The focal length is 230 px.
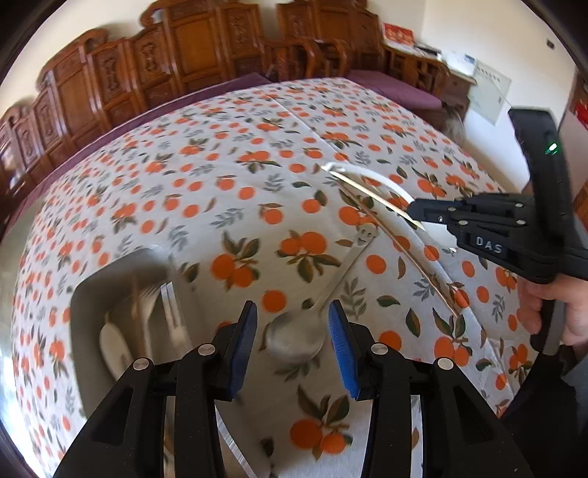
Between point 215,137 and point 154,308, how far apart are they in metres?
0.30

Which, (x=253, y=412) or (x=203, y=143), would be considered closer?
(x=253, y=412)

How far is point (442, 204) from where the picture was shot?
16.4cm

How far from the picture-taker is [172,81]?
77.4cm

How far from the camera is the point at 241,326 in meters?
0.10

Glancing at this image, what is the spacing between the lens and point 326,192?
0.26 meters

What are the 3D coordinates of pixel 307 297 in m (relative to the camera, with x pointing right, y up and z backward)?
(0.012, -0.041, -0.191)

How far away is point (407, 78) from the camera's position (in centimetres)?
93.7

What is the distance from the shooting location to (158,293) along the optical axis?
17.2 centimetres

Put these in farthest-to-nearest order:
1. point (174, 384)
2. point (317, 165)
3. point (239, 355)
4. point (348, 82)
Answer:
point (348, 82), point (317, 165), point (239, 355), point (174, 384)

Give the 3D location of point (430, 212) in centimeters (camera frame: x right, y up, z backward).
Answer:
(12.2, 3.3, -17.3)

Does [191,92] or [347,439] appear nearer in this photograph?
[347,439]

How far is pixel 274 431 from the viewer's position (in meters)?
0.13

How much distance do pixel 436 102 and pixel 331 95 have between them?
79.1cm

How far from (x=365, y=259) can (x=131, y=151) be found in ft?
1.61

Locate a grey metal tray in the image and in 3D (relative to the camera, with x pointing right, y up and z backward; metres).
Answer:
(121, 279), at (-0.159, -0.027, -0.163)

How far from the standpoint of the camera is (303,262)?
0.21 m

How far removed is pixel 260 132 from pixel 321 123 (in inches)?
4.40
